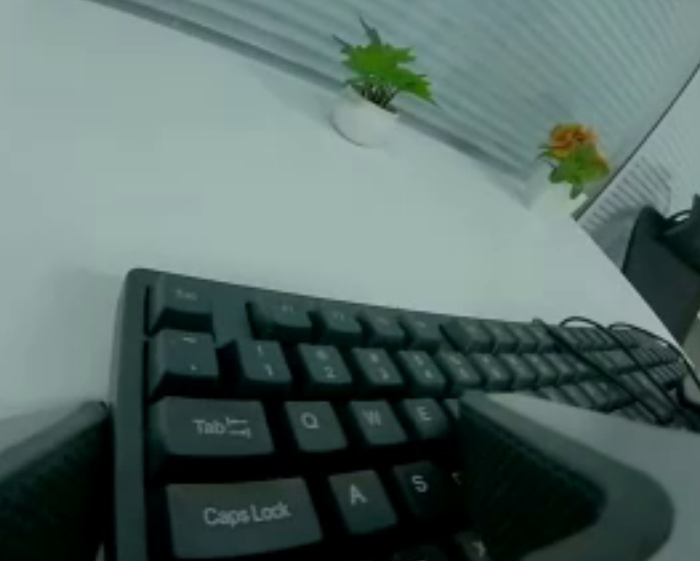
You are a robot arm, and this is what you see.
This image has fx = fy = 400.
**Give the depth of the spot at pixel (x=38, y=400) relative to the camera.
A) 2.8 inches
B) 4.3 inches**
B)

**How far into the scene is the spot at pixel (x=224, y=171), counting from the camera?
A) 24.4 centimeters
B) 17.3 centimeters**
A)

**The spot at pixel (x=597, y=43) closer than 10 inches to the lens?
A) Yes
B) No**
B)

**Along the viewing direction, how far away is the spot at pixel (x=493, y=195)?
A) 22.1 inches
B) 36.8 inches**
A)

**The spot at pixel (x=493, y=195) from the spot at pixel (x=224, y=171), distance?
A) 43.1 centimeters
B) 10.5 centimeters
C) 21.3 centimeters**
A)

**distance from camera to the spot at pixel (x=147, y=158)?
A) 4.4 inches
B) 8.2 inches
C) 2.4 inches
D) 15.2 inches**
B)

